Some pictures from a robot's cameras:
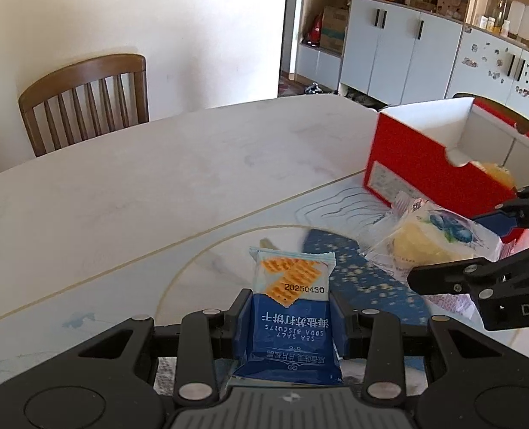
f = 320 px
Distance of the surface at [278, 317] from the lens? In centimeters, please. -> 13.8 cm.
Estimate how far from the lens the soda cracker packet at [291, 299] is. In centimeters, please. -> 14.7 cm.
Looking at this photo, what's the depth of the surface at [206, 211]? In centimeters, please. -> 35.7 cm.
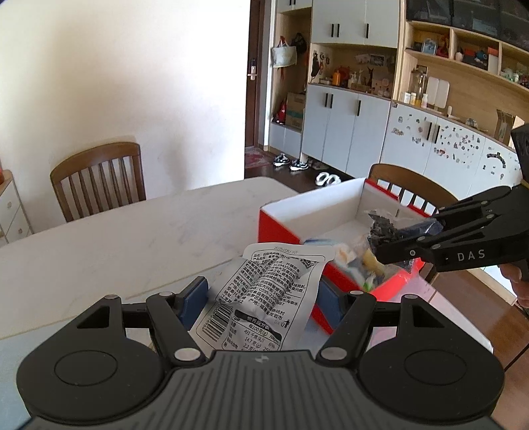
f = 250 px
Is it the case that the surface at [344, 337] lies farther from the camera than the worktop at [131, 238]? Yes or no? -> No.
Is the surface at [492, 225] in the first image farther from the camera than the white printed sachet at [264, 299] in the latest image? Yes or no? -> Yes.
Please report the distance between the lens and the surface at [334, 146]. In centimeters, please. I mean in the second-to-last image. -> 48.6 cm.
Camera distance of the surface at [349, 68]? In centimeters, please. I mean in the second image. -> 216.9 cm.
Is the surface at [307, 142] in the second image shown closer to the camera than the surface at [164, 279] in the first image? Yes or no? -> No.
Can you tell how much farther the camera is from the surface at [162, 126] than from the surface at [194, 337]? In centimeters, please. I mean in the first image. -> 42.4 cm.
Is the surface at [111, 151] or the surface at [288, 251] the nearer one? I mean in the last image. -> The surface at [288, 251].
